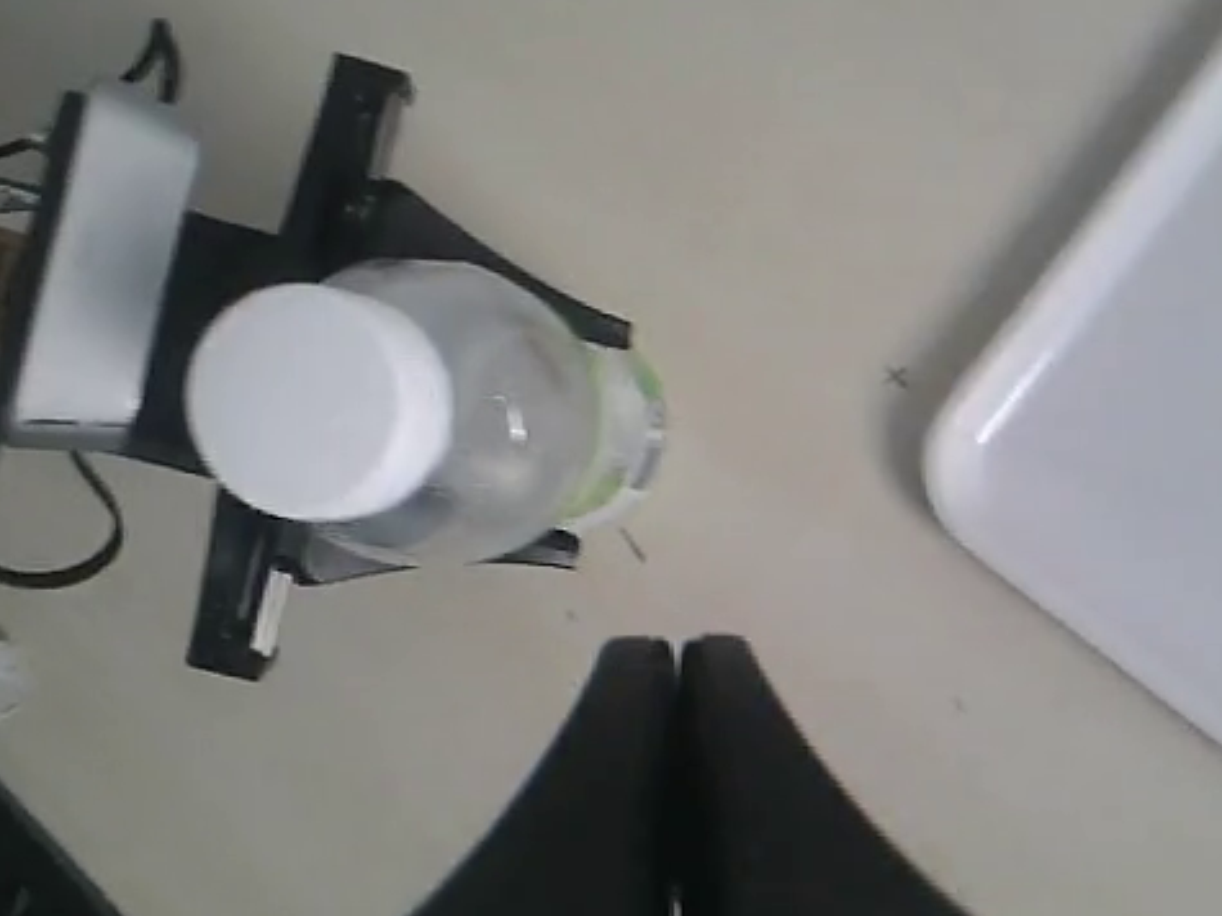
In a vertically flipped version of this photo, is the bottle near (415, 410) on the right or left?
left
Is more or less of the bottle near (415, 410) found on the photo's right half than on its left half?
less
